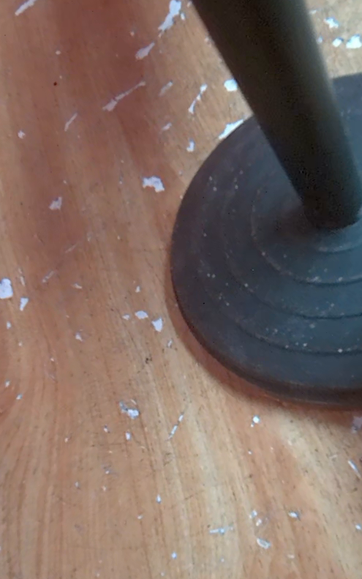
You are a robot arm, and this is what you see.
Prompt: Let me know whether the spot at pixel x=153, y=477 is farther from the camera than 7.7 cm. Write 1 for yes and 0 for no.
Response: 1

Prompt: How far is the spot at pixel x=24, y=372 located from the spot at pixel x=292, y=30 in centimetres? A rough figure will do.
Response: 15

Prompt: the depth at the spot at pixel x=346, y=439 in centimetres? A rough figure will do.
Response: 14

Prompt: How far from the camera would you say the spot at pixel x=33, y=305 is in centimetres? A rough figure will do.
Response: 21

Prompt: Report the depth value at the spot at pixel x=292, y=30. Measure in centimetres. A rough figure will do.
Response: 9

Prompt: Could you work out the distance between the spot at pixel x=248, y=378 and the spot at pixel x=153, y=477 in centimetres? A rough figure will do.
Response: 5

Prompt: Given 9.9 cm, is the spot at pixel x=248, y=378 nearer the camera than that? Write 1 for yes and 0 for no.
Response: 0

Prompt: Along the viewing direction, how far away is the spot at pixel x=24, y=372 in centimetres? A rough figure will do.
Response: 20

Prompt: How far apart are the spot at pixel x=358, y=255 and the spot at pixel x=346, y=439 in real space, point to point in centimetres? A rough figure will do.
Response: 5

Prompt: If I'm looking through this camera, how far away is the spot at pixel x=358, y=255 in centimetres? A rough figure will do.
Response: 14

